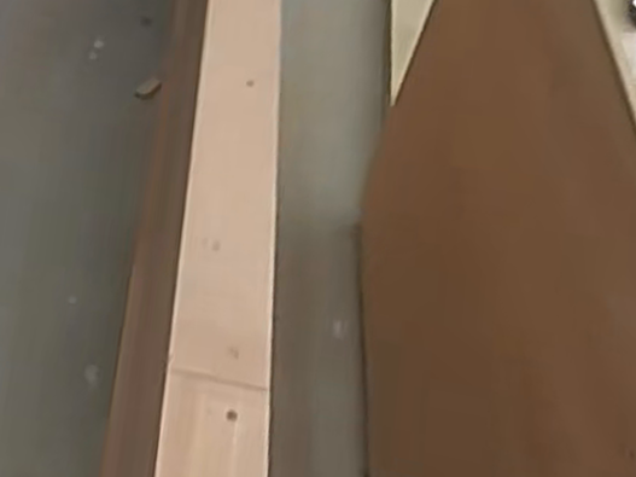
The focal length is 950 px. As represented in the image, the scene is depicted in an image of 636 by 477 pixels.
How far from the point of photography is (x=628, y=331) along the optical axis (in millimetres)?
845

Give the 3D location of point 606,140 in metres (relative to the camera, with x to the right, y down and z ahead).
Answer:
(0.239, -0.089, 0.912)

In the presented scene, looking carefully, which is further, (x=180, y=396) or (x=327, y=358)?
(x=327, y=358)

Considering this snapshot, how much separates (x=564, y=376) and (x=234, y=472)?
372 mm

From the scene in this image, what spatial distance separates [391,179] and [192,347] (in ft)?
3.218

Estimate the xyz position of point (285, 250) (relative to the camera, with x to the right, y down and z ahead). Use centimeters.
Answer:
(-6.7, 2.1, 181.9)

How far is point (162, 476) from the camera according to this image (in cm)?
66.3

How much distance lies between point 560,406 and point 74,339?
37.27 inches

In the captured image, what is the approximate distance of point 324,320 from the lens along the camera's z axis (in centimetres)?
179.9

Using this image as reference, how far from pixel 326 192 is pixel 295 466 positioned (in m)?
0.503

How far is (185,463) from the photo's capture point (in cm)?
67.0

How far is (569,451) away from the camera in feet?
2.938

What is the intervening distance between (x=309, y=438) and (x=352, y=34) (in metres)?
0.819

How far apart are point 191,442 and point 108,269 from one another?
1086 mm

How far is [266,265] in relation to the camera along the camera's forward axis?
784 millimetres

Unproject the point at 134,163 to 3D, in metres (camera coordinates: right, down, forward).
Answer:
(-0.358, -0.144, 1.851)

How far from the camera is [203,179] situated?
82.1cm

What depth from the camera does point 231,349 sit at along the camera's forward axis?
733 mm

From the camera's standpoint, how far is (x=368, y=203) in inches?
70.51
